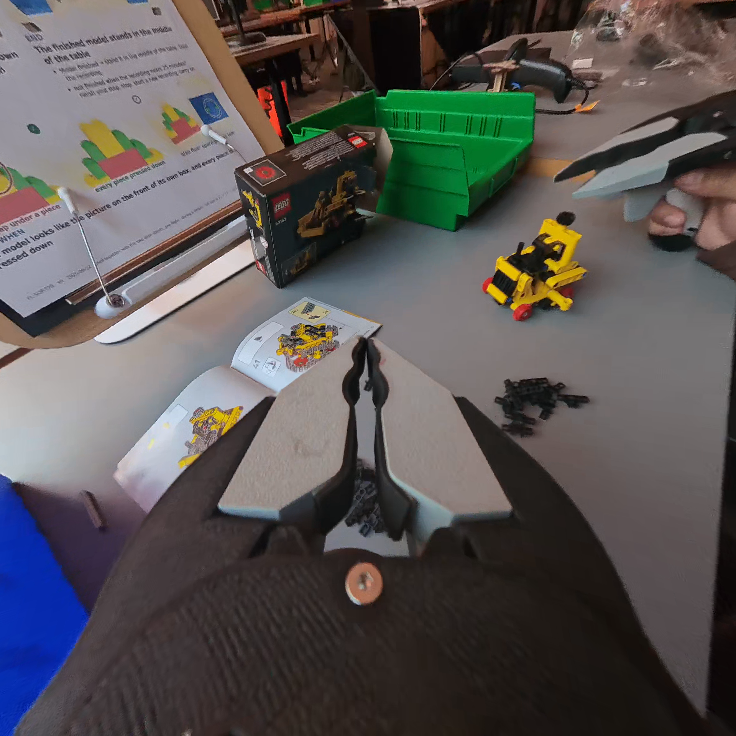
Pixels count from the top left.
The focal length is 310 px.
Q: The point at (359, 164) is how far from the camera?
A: 32.4 centimetres
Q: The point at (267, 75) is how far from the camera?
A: 163.2 centimetres
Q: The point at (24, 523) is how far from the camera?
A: 20.8 centimetres
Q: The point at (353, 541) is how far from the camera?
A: 19.3 centimetres
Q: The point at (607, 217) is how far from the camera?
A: 39.4 centimetres
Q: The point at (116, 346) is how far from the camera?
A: 33.6 centimetres
